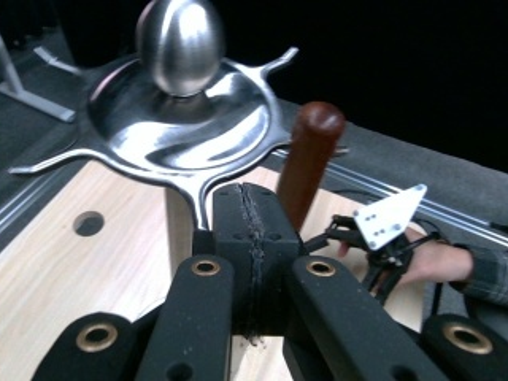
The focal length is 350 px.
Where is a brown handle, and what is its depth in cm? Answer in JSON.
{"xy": [307, 159], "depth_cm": 13.3}
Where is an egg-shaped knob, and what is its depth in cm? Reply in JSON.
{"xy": [181, 48], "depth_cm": 11.1}
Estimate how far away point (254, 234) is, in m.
0.083
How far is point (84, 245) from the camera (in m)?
0.536
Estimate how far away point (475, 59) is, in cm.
108.9
